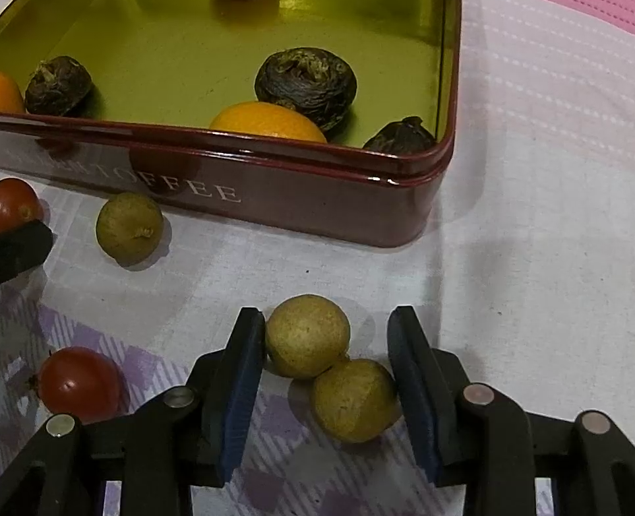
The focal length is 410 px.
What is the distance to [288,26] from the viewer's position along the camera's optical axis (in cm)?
18.3

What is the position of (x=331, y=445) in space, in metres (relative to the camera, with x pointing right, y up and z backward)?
(0.004, -0.059, -0.118)

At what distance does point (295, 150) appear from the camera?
3.90 inches

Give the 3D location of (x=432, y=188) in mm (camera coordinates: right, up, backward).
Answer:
(31, 19, -107)

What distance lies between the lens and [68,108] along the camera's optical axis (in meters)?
0.164

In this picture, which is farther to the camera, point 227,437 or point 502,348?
point 502,348

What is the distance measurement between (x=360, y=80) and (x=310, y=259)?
0.280 feet

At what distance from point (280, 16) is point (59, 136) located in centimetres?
13.1

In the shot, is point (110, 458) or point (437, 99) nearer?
point (110, 458)

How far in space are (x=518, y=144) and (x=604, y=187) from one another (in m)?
0.045

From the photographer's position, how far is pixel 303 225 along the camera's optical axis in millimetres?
137

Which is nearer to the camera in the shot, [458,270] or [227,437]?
[227,437]

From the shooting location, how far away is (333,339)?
11.1 centimetres

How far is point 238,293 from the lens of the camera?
137mm

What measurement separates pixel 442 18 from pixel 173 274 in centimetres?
17.9

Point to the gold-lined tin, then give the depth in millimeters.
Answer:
(195, 152), 107 millimeters

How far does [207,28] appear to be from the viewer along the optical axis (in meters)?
0.187

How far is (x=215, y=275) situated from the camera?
0.140 metres
